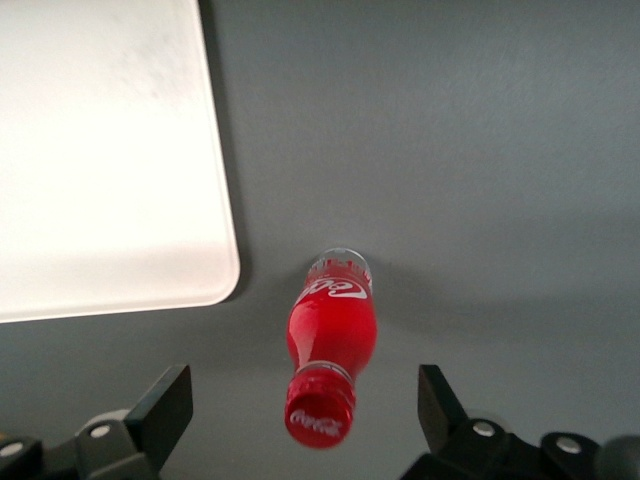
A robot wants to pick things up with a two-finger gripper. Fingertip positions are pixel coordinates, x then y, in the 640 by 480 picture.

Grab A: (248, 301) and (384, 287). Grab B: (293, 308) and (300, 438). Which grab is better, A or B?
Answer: B

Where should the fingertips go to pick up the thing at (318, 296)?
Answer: [[249, 349], [401, 381]]

